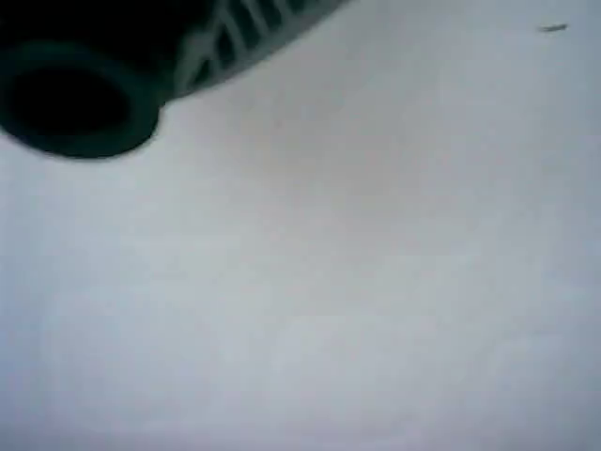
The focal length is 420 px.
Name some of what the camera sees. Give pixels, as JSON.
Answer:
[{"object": "sleeve", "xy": [75, 102]}]

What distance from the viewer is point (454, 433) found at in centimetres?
19.3
